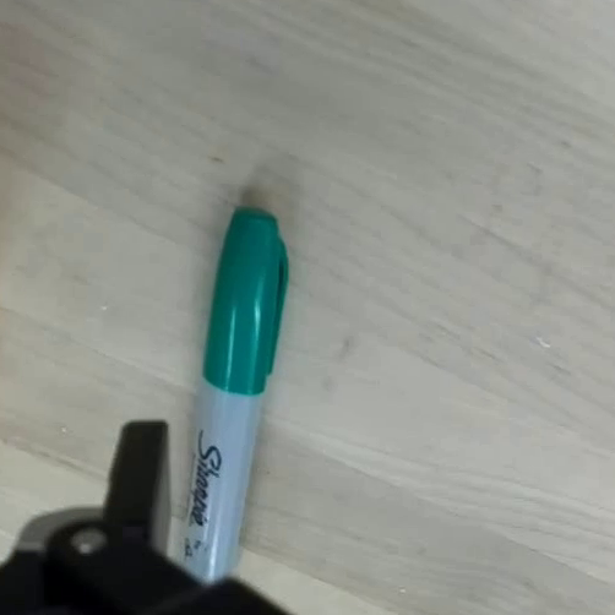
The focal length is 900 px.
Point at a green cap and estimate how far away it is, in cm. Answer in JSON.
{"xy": [254, 264], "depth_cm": 24.6}
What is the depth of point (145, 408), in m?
0.28
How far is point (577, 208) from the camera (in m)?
0.25
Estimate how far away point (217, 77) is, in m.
0.25
